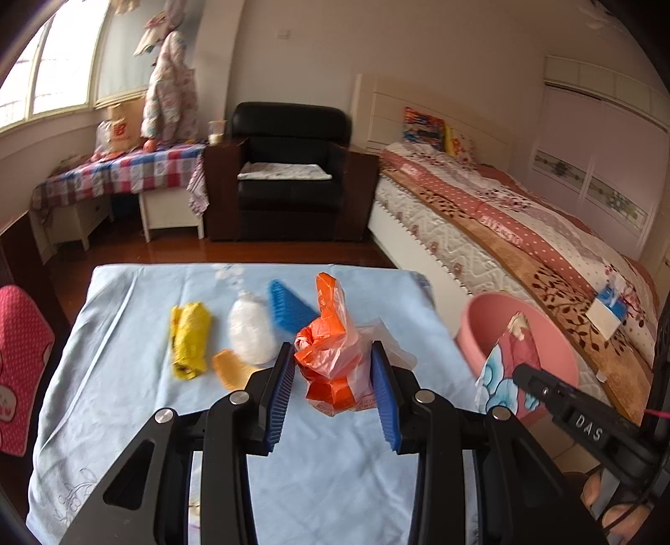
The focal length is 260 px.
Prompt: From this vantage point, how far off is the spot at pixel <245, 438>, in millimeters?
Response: Close to 64 mm.

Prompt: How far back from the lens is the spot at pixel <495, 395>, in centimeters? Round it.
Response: Its depth is about 17 cm.

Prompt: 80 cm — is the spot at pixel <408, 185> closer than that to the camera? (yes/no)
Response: no

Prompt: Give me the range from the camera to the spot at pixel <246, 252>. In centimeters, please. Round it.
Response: 132 cm or so.

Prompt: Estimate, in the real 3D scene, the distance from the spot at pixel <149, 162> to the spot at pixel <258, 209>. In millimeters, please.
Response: About 679 mm.

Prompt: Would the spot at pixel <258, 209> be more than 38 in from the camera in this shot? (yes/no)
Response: yes

